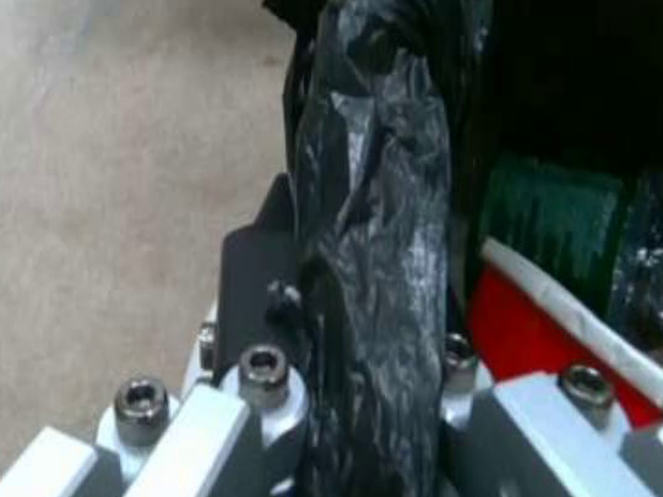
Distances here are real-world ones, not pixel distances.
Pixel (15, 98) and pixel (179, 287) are 316 millimetres apart.
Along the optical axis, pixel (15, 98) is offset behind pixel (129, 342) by 157 millimetres.
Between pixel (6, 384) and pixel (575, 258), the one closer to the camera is pixel (575, 258).
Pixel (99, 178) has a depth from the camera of 588 millimetres.
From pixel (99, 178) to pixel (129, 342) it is 160 millimetres.
